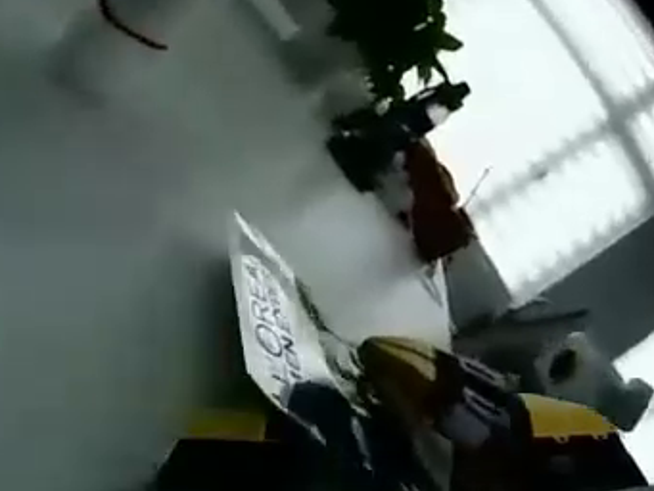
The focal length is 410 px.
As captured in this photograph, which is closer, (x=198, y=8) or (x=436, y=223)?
(x=198, y=8)

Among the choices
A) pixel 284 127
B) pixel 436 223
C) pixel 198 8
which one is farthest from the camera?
pixel 436 223

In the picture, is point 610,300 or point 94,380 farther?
point 610,300

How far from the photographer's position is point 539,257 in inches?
75.13

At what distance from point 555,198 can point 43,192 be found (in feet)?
7.113

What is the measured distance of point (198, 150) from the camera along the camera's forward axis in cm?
23.5

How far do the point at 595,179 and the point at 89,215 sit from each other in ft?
7.358

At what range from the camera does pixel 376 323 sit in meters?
0.357

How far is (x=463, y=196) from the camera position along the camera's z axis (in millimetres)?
2002

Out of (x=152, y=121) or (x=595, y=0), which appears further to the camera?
(x=595, y=0)

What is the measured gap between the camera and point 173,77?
0.249 meters

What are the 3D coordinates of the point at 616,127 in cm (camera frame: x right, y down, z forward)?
(153.8, -62.4, 170.7)

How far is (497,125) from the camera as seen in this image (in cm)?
190.6

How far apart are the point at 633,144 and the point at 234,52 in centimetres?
218.5

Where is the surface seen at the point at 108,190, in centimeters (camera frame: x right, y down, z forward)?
(-8.9, -2.0, 14.7)

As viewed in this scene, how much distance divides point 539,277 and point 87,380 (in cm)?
216.9

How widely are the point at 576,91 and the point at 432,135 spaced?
848mm

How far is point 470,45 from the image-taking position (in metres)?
1.897

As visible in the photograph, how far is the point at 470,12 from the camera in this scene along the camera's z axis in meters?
1.874

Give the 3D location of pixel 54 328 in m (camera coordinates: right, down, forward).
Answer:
(-0.080, 0.025, 0.096)

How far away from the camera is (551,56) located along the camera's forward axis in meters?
1.773

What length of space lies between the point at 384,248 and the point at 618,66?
2.099 m

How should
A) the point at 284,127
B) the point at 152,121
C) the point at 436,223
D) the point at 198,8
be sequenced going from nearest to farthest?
the point at 198,8, the point at 152,121, the point at 284,127, the point at 436,223
